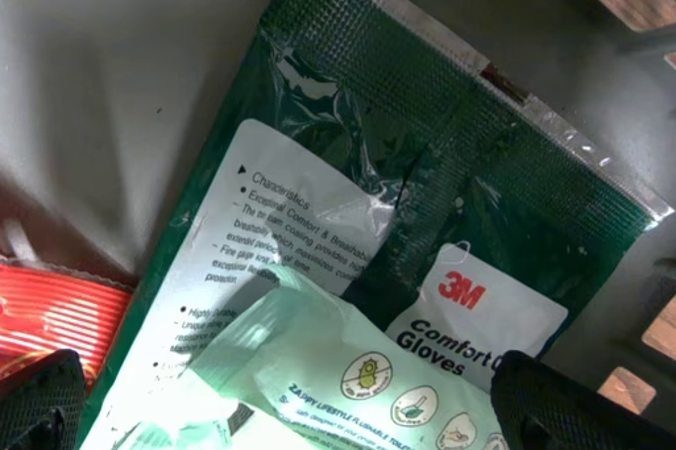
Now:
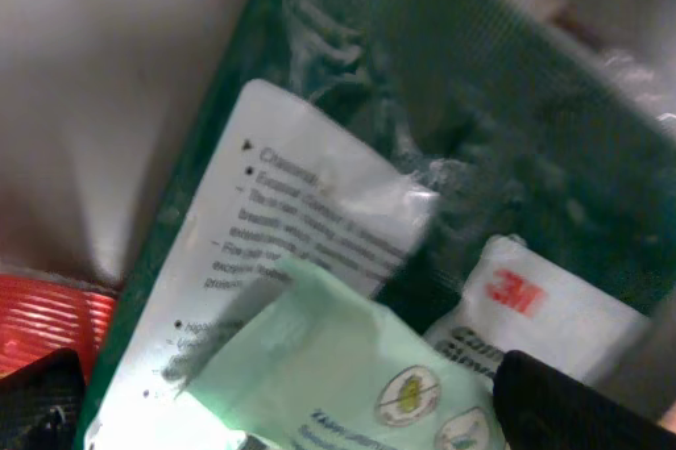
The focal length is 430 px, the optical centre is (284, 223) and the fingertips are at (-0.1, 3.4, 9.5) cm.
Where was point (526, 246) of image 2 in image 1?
[471, 253]
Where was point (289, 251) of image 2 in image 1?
[274, 254]
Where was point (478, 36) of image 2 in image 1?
[425, 83]
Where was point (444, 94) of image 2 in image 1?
[400, 128]
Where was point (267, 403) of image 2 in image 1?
[254, 378]
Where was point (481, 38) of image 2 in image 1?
[427, 85]
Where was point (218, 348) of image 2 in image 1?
[215, 334]
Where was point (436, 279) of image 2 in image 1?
[396, 279]
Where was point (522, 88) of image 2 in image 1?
[461, 125]
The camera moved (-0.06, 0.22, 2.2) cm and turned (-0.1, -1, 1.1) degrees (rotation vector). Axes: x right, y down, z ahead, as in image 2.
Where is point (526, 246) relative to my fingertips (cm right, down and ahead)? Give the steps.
Same point in image 1: (471, 253)
Lens distortion: small
With the camera's turn undone = (471, 253) rotated by (0.1, 1, -1.1) degrees = (481, 249)
Shift in x = 481 - 526 = -45 px
Pixels from centre = 481 - 284 = 197 px
Depth = (focal length * move right - pixels from centre * move ahead) / shift = (430 * (-0.06) - 197 * 2.2) / (-45) = (-25.8 - 433.4) / (-45) = -459.2 / (-45) = 10.2 cm
Right of the camera = (x - centre x) * depth / focal length = (526 - 284) * 10.2 / 430 = 5.7 cm
Down from the camera = (y - centre y) * depth / focal length = (246 - 223) * 10.2 / 430 = 0.5 cm
From the fingertips = (right, down, depth) - fingertips = (5.7, 0.5, 10.2) - (-0.1, 3.4, 9.5) = (5.8, -2.9, 0.7) cm
Is that point where the fingertips would close? no
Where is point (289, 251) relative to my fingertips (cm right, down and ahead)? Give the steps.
Same point in image 1: (274, 254)
Lens distortion: small
With the camera's turn undone = (274, 254) rotated by (0.1, 1, -1.1) degrees = (282, 253)
Shift in x = 282 - 289 = -7 px, too small to triangulate
Estimated depth ≈ 8.3 cm
Right of the camera = (x - centre x) * depth / focal length = (289 - 284) * 8.3 / 430 = 0.1 cm
Down from the camera = (y - centre y) * depth / focal length = (251 - 223) * 8.3 / 430 = 0.5 cm
From the fingertips = (right, down, depth) - fingertips = (0.1, 0.5, 8.3) - (-0.1, 3.4, 9.5) = (0.2, -2.9, -1.2) cm
Is that point where the fingertips would close? no
